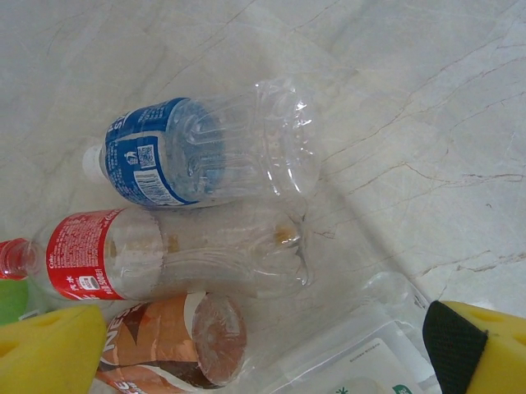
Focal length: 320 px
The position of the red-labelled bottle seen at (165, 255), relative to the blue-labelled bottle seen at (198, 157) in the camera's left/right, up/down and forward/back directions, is 1.1 inches left, 2.2 inches down and 1.4 inches forward.
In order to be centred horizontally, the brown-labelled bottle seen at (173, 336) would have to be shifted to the right.
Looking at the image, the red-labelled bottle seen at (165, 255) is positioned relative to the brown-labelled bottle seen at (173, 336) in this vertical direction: up.
